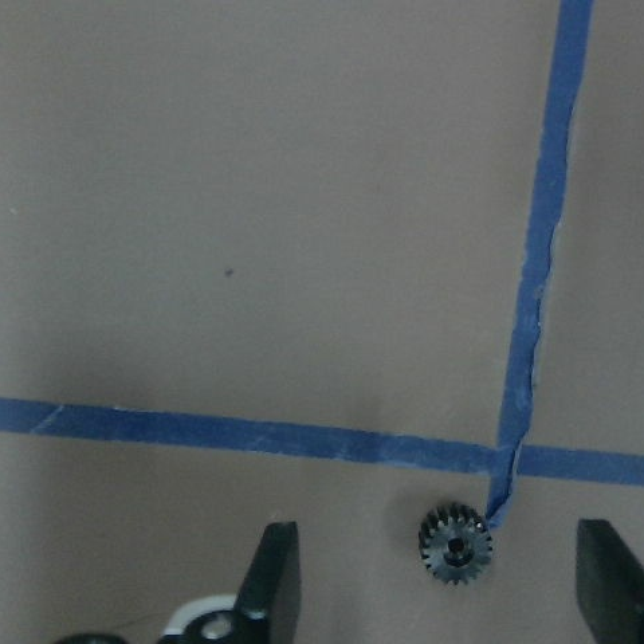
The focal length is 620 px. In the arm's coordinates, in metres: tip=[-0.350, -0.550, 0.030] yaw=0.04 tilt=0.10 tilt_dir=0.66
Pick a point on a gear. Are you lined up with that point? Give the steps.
Gear: pixel (454, 533)
Spot straight below the gripper: (418, 500)
Gap right in the image ≈ 0.010 m
Gap up in the image ≈ -0.008 m
Image right, in the arm's axes = (cos(yaw), sin(yaw)) = (cos(0.04), sin(0.04)) = (0.999, 0.040)
Image up, in the arm's axes = (-sin(yaw), cos(yaw)) = (-0.040, 0.999)
Move = gap right * image right + gap up * image up = 0.010 * (0.999, 0.040) + (-0.008) * (-0.040, 0.999) = (0.010, -0.008) m
Target = tip + move = (-0.350, -0.550) + (0.010, -0.008) = (-0.340, -0.558) m
Length of the move = sqrt(0.010^2 + (-0.008)^2) = 0.013 m
Lined up (within 0.02 m)? 0.013 < 0.02, so yes
